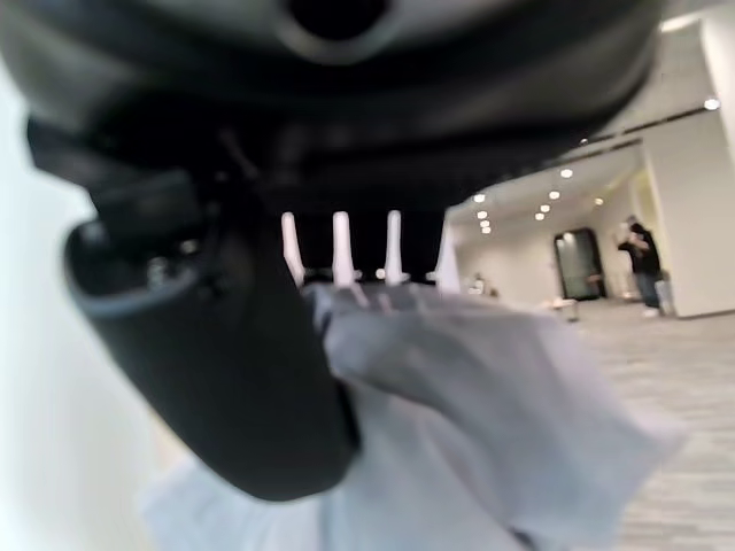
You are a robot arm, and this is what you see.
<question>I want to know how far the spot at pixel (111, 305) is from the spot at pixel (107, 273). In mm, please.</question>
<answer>Best guess: 13 mm.</answer>
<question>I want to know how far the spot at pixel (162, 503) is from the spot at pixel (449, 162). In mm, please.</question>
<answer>Best guess: 129 mm.</answer>
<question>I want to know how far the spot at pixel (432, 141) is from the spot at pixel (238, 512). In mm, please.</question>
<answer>Best guess: 114 mm.</answer>
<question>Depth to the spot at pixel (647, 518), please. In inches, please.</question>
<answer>44.3 in or so.</answer>
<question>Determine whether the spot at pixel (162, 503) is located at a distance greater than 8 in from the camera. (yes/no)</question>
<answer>No</answer>
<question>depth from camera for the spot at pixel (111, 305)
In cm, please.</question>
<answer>Its depth is about 5.7 cm.</answer>
